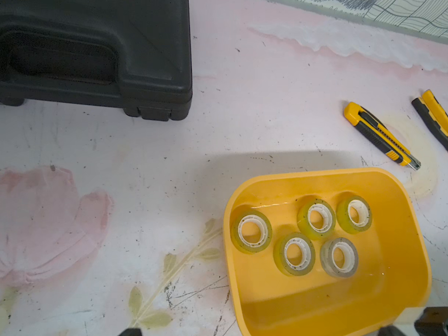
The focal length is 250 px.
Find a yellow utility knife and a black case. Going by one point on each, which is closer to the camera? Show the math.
Yellow utility knife: at (361, 118), depth: about 39.0 cm
Black case: at (81, 45), depth: about 23.7 cm
Comparison: 23.7 < 39.0
Answer: black case
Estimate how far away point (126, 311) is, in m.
0.24
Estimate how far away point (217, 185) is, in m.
0.30
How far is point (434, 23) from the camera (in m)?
0.56
